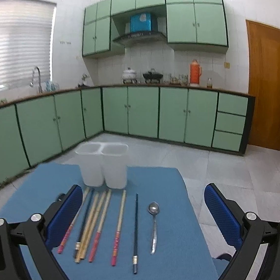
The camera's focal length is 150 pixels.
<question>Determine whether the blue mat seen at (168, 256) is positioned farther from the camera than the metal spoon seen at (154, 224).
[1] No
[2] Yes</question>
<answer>[1]</answer>
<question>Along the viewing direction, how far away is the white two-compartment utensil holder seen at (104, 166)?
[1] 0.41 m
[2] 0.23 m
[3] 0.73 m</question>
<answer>[1]</answer>
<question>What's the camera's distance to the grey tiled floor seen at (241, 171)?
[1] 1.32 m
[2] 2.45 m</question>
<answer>[1]</answer>
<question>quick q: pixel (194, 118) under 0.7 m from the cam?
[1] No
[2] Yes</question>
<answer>[1]</answer>
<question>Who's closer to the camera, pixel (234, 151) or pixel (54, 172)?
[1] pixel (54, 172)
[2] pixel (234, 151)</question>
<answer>[1]</answer>
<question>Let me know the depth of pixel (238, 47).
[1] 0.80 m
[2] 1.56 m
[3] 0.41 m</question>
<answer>[2]</answer>
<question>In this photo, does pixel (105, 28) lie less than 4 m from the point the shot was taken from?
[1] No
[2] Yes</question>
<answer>[2]</answer>
